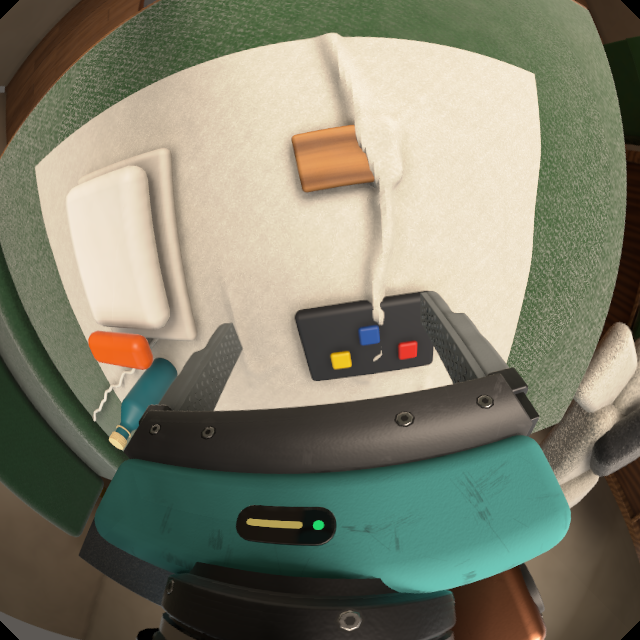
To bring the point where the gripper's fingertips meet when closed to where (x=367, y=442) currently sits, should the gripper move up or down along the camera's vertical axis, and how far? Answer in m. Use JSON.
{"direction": "down", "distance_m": 0.025}

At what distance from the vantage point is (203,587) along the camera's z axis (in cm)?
2.3

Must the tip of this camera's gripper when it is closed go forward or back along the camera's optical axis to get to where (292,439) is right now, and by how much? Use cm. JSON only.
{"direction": "back", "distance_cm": 9.6}

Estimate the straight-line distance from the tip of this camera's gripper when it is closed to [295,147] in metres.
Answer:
0.252

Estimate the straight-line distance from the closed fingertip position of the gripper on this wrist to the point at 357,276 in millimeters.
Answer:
244

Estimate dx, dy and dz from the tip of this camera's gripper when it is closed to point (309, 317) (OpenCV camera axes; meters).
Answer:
(-0.019, -0.005, 0.243)

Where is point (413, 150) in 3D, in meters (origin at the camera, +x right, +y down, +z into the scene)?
(0.124, -0.224, 0.286)

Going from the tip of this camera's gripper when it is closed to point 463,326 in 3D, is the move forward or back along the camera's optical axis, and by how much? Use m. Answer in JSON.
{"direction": "back", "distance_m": 0.050}

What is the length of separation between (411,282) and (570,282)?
1.198ft

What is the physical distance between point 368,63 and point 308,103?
10.4 cm

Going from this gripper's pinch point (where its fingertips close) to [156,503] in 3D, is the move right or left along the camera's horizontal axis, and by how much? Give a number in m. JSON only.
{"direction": "left", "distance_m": 0.041}

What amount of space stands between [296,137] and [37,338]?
3.280ft

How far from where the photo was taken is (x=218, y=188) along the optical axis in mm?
327

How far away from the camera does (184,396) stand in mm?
99

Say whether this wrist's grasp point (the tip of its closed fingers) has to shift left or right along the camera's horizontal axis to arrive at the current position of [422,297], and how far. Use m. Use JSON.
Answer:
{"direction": "right", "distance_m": 0.053}

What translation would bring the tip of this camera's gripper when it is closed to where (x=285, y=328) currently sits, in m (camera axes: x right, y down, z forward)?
(-0.061, 0.013, 0.285)

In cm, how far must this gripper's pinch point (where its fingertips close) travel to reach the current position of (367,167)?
24.0

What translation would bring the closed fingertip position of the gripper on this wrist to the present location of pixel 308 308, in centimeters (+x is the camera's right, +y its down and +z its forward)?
(-2.1, -1.9, 25.7)

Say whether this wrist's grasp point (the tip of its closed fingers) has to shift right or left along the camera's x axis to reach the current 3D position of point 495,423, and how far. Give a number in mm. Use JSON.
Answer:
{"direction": "right", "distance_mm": 36}

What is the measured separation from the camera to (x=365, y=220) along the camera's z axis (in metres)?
0.344
